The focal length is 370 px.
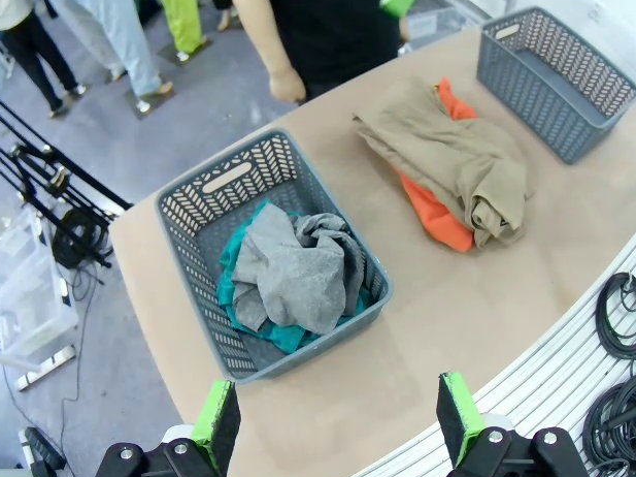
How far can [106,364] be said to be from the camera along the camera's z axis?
56.48 inches

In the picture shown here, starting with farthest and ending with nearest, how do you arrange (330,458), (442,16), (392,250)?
(442,16) → (392,250) → (330,458)

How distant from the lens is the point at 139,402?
53.34 inches

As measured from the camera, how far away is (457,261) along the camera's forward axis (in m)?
0.548

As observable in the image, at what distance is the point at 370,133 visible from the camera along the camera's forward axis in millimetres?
603

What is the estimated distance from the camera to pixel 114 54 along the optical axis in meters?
2.071

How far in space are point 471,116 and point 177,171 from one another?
1.543 meters

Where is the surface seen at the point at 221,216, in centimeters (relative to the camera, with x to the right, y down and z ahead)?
(-16.6, -3.9, 62.3)

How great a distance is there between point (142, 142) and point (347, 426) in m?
1.948

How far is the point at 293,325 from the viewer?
49.8 centimetres

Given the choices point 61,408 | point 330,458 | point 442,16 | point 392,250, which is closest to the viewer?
point 330,458

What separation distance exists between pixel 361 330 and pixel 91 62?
10.272ft

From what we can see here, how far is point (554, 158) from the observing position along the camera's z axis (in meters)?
0.598

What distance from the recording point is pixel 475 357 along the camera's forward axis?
1.603 ft

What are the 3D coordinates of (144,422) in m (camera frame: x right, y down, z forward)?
(-0.736, 0.763, 1.317)

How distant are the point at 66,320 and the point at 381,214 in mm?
1593

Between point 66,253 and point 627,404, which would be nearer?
point 627,404

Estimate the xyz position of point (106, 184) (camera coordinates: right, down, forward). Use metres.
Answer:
(-1.175, -0.312, 1.835)

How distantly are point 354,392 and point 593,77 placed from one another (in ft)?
2.570

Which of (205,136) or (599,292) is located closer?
(599,292)

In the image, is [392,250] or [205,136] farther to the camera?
[205,136]

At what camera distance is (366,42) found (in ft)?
2.603

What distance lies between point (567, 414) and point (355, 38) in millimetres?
917
